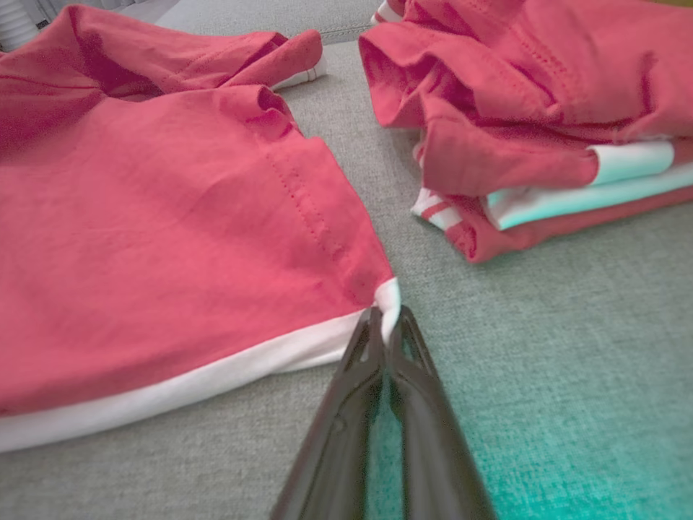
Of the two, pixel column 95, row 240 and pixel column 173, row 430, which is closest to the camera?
Pixel column 173, row 430
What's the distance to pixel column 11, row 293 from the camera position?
12.3 centimeters
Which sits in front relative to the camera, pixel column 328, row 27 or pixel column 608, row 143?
Pixel column 608, row 143
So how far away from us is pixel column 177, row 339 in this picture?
10.1 centimeters
